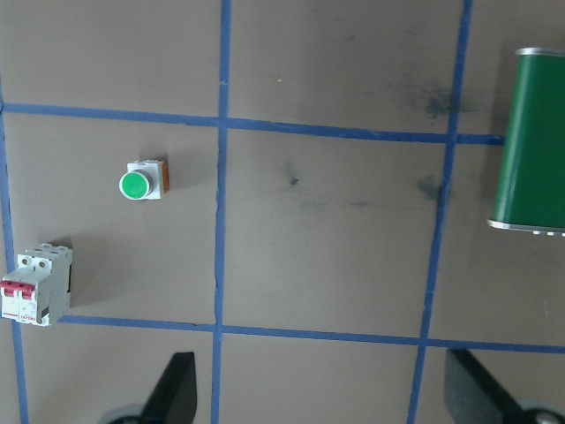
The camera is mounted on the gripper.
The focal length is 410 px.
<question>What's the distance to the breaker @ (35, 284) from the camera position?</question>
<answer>40.2 centimeters or so.</answer>
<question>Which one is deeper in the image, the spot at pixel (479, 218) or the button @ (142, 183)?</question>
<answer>My answer is the spot at pixel (479, 218).</answer>
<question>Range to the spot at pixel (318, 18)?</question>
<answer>41.1 centimeters, roughly.</answer>
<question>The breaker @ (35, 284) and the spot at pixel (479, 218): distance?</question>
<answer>~46.9 centimeters</answer>
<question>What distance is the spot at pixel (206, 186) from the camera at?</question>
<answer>44.6 centimeters or so.</answer>
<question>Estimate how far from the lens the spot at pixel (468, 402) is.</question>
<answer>That's 12.6 centimeters.</answer>
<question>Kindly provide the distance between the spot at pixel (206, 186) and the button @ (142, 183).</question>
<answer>It's about 7.7 centimeters.</answer>
